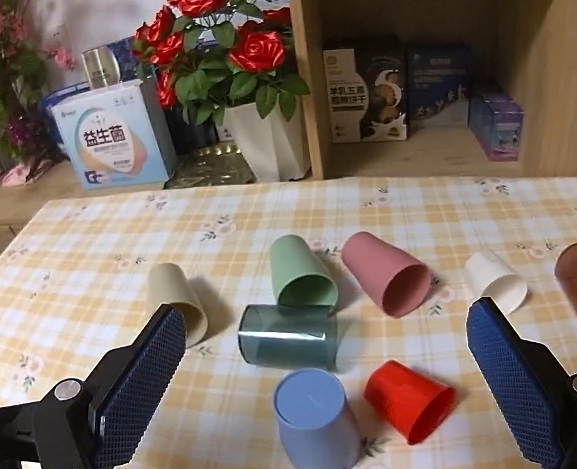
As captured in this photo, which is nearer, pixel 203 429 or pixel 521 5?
pixel 203 429

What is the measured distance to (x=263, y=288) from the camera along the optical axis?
509 millimetres

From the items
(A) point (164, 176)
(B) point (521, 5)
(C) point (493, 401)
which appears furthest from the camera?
(A) point (164, 176)

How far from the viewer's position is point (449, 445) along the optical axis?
298mm

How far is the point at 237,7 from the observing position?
49.6 cm

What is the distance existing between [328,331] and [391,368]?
0.071 metres

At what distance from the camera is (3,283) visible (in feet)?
1.962

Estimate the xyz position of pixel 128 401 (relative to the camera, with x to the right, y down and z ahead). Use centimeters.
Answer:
(-4.0, 4.1, 8.4)

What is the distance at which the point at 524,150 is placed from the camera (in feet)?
2.153

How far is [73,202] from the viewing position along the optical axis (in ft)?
2.644

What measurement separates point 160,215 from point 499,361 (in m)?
0.681

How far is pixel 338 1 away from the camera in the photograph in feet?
2.549

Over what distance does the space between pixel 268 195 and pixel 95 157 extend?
474 millimetres

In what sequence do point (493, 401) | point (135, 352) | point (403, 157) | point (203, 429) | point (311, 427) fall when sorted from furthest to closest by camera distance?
point (403, 157) → point (203, 429) → point (493, 401) → point (311, 427) → point (135, 352)

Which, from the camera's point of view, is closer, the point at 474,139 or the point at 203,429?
the point at 203,429

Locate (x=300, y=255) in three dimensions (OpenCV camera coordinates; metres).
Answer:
(0.013, 0.024, 0.454)

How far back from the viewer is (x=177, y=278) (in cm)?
46.6

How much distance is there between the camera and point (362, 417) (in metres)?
0.343

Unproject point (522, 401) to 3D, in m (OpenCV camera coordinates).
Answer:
(0.054, 0.041, 0.073)

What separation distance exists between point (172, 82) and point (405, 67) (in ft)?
1.583

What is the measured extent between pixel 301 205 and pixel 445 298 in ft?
0.971

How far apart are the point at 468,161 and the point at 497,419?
1.851 ft

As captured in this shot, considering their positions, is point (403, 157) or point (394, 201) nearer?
point (394, 201)
